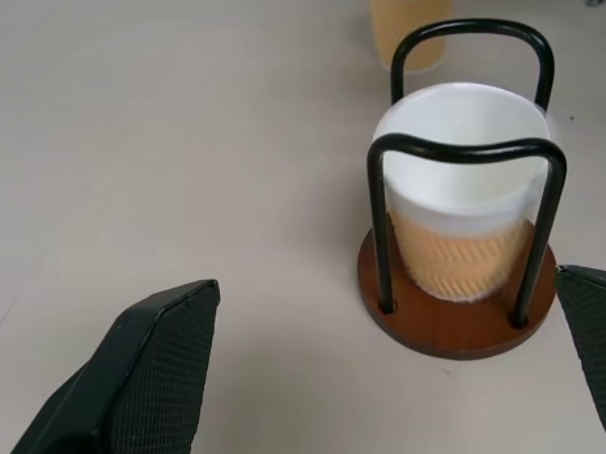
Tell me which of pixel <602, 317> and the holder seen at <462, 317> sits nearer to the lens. Pixel <602, 317>
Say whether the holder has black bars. Yes, it does.
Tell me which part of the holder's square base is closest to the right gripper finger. The base is round, not square; its right edge is closest.
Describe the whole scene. A white paper cup with a tan textured sleeve sits in a holder with a round brown base and black bars, on a pale surface. Part of another tan textured cup is visible behind it at the top. Dark gripper fingers with ridged surfaces show at the lower left and right edges.
